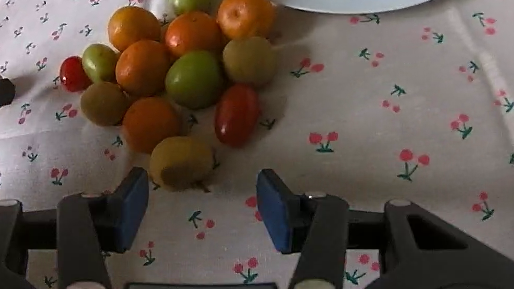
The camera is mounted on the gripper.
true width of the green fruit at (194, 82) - 31 millimetres.
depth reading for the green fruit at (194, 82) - 199 millimetres.
